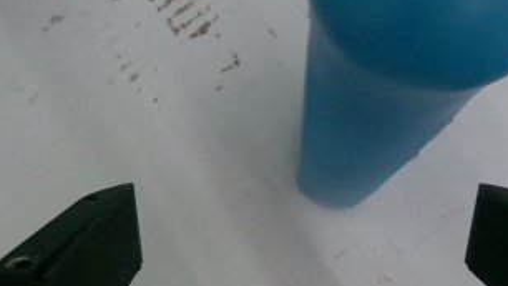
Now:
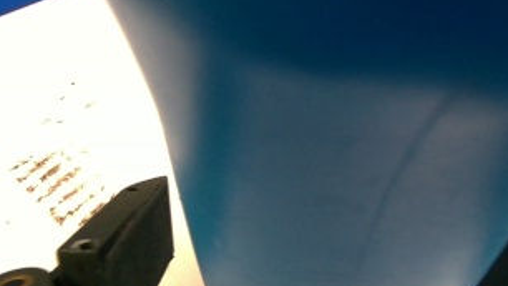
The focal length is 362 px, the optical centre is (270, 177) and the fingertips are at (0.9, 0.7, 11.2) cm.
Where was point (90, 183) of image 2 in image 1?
[198, 1]
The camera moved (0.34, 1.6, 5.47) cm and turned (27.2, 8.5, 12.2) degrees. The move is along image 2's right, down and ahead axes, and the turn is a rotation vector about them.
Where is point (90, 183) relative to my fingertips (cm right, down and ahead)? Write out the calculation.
In image 1: (198, 1)
Lens distortion: small
Without the rotation = (198, 1) rotated by (-27.2, -8.5, -12.2) degrees = (133, 204)
Disparity in x = 133 - 90 = 43 px
Pixels from centre = 133 - 270 = -137 px
Depth = (focal length * move right - pixels from centre * move ahead) / disparity = (362 * 0.34 - (-137) * 5.47) / 43 = (123.08 - (-749.39)) / 43 = 872.47 / 43 = 20.3 cm
Right of the camera = (x - centre x) * depth / focal length = (90 - 270) * 20.3 / 362 = -10.1 cm
Down from the camera = (y - centre y) * depth / focal length = (183 - 177) * 20.3 / 362 = 0.3 cm
From the fingertips = (right, down, depth) - fingertips = (-10.1, 0.3, 20.3) - (0.9, 0.7, 11.2) = (-11.0, -0.4, 9.1) cm
If I closed now, would that point be between the fingertips? no
